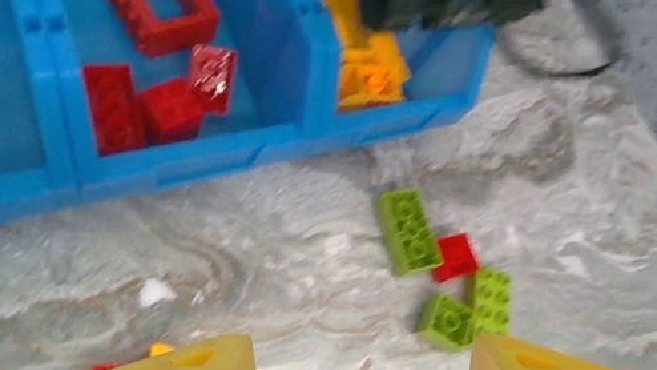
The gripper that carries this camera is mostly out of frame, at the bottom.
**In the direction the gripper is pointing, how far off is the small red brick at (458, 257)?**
In the gripper's forward direction, the gap from the tips to the small red brick at (458, 257) measures 27.1 cm.

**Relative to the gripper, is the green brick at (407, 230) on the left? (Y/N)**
N

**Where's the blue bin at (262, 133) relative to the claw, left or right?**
The lateral correction needed for the blue bin is to the left.

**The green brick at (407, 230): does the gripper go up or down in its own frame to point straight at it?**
In the gripper frame, the vertical direction toward the green brick at (407, 230) is down.

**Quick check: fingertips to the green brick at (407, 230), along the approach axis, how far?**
Projected onto the approach axis, the distance from the fingertips to the green brick at (407, 230) comes to 28.0 cm.

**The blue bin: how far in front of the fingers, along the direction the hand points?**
The blue bin lies ahead of the gripper tips, along the gripper axis, by 25.4 cm.

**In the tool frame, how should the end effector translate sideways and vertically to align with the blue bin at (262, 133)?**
In the gripper frame, pointing the fingers straight at the blue bin at (262, 133) calls for a shift of 6.6 cm left and 5.8 cm down.

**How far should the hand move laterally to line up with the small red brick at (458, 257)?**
To be in line with the small red brick at (458, 257), the fingertips should slide 7.6 cm right.

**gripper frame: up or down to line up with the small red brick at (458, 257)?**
In the gripper frame, pointing straight at the small red brick at (458, 257) requires the gripper to move down.

